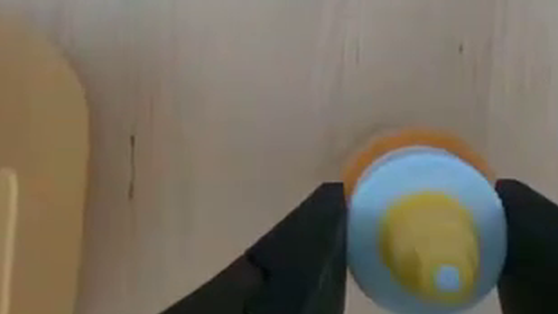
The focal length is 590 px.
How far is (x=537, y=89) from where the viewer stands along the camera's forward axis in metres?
0.185

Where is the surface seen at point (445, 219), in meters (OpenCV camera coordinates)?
(0.025, 0.009, 0.085)

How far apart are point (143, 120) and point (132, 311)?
6.4 cm

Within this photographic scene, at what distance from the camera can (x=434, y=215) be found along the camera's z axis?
0.086m

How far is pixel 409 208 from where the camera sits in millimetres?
87

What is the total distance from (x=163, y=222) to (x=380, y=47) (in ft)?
0.307

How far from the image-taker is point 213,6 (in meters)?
0.198

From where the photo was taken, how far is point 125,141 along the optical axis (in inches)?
8.05

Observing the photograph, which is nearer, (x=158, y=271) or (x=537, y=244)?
(x=537, y=244)

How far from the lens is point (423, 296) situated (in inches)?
3.37

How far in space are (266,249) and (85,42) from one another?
151 millimetres

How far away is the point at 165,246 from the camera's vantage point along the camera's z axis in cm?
20.5

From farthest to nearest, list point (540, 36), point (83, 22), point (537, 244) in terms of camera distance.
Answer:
point (83, 22) → point (540, 36) → point (537, 244)

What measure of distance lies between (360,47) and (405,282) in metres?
0.120

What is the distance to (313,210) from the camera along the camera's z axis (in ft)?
0.301

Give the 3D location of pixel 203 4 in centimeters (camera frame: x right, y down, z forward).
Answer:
(-2.5, -5.2, 19.9)

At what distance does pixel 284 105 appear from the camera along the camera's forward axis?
197 mm

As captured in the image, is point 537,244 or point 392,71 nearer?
point 537,244

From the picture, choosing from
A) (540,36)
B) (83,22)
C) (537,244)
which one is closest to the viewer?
(537,244)

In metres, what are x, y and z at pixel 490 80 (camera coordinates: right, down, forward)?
(0.070, -0.025, 0.187)

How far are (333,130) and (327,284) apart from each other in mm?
121

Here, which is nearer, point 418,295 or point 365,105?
point 418,295

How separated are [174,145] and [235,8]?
0.051 m
